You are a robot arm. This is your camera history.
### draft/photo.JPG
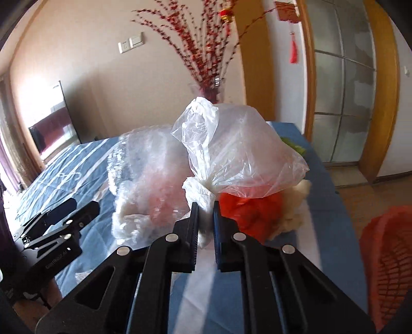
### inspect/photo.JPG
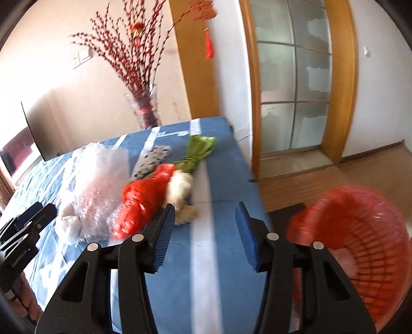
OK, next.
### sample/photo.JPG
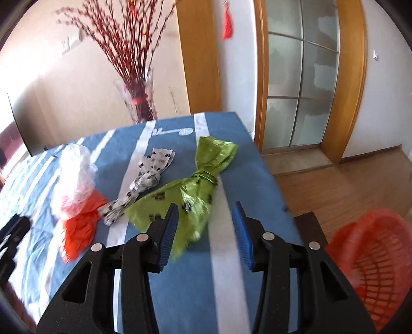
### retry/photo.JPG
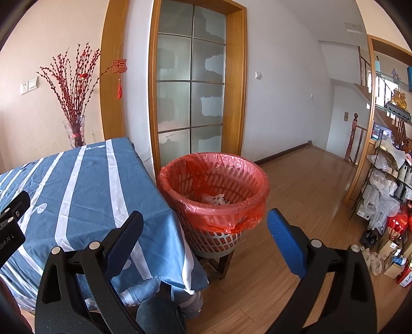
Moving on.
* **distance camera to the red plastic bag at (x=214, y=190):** 57 centimeters.
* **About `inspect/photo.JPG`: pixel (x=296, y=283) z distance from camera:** 13 centimeters.
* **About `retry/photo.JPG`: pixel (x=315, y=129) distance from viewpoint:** 325 centimeters.
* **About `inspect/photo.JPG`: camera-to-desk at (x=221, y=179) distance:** 27 centimeters.
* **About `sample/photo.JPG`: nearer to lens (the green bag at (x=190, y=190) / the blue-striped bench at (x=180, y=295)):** The blue-striped bench.
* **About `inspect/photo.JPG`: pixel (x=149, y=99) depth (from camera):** 52 centimeters.
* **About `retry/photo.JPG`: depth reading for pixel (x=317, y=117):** 313 centimeters.
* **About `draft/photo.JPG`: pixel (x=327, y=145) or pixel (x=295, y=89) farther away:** Pixel (x=327, y=145).
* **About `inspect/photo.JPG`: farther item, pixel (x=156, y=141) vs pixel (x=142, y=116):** Pixel (x=142, y=116).
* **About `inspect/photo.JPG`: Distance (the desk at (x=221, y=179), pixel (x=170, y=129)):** 28 centimeters.
